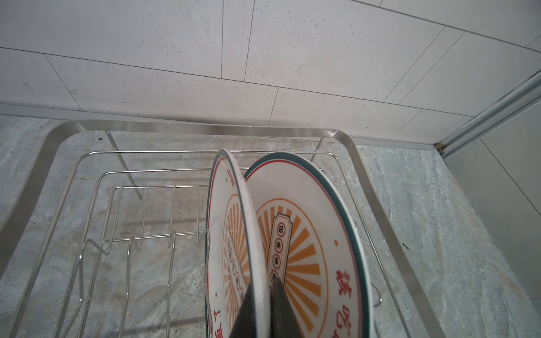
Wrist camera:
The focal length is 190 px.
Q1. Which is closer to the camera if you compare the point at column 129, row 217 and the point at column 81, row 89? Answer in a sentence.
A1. Checking the point at column 129, row 217 against the point at column 81, row 89, the one with less depth is the point at column 129, row 217.

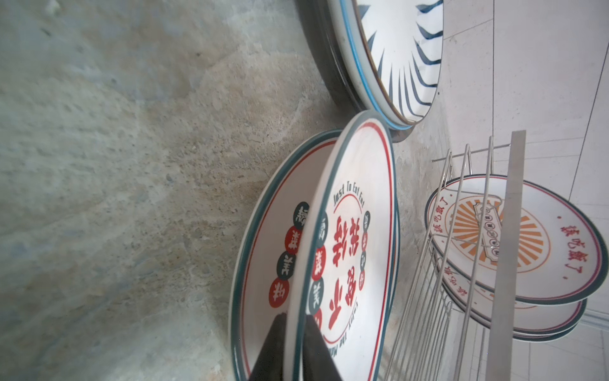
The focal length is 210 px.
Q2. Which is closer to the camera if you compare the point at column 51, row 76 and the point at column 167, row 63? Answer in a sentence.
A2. Checking the point at column 51, row 76 against the point at column 167, row 63, the one with less depth is the point at column 51, row 76.

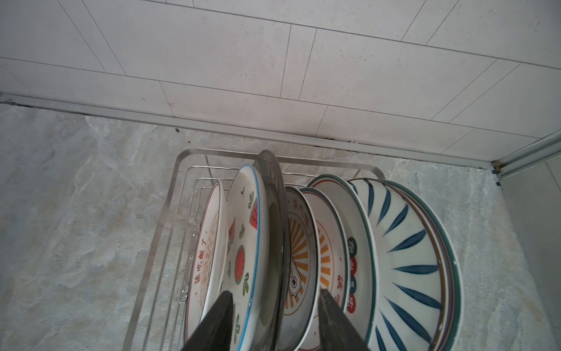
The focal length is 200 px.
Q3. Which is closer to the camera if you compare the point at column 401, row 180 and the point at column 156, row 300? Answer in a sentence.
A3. Checking the point at column 401, row 180 against the point at column 156, row 300, the one with less depth is the point at column 156, row 300.

